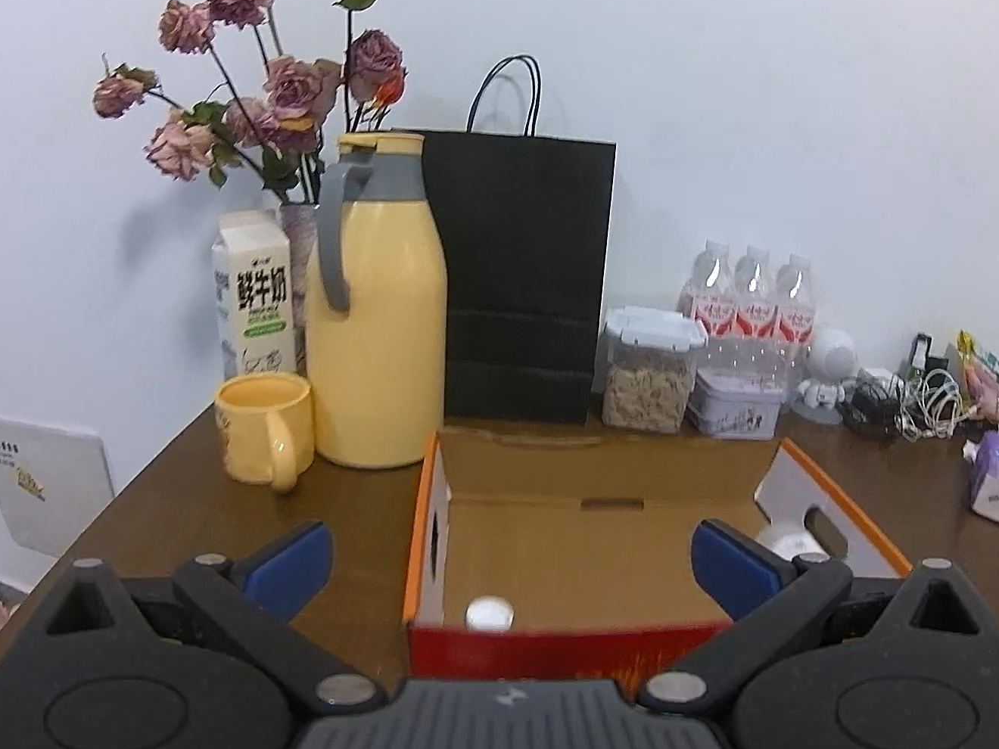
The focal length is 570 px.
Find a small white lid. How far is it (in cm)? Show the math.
Position in the image: (636, 325)
Opposite edges: (605, 321), (707, 336)
Span in pixels = sqrt((707 - 605)**2 + (336 - 321)**2) = 103 px
True span ~ 12.0 cm
Distance = focal length * true span / span in pixels = 570 * 12.0 / 103 = 66.4 cm
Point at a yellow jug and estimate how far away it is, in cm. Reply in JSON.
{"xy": [375, 270], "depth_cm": 47.0}
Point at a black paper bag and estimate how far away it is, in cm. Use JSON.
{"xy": [518, 206], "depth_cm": 59.3}
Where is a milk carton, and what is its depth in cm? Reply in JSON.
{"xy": [253, 287], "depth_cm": 55.0}
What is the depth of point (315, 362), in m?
0.511
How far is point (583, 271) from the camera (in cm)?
61.1
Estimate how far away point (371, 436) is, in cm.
52.0
